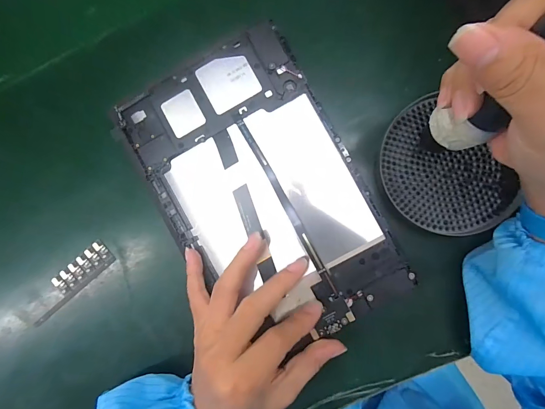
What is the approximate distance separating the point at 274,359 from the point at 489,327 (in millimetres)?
163

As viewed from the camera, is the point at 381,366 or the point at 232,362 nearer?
the point at 232,362

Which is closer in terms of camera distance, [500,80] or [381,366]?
[500,80]

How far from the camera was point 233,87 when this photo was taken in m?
0.25

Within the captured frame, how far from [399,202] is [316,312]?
115mm

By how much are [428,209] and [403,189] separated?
26 mm

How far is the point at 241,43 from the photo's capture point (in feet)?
0.80

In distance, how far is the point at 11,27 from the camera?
1.079 feet

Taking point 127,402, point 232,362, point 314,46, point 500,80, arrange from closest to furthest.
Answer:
point 500,80, point 232,362, point 127,402, point 314,46

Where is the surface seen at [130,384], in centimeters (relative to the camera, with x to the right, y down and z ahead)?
(-11.3, 14.3, 24.5)

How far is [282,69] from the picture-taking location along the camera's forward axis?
0.797ft

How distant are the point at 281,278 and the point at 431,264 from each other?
5.31 inches

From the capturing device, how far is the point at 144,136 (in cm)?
25.1

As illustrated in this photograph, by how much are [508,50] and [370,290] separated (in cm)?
17.5

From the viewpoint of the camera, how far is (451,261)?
0.841 feet

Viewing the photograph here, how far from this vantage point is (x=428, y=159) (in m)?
0.26

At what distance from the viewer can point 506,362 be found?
219mm

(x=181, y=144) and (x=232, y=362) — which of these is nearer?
(x=232, y=362)

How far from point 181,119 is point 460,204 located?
23.7 centimetres

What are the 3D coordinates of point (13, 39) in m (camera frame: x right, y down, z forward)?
(-0.279, -0.178, 0.332)

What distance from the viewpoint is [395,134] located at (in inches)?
10.14

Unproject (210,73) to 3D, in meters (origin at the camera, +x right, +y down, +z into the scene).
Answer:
(-0.050, -0.105, 0.249)

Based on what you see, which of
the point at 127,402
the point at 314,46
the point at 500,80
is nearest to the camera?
the point at 500,80
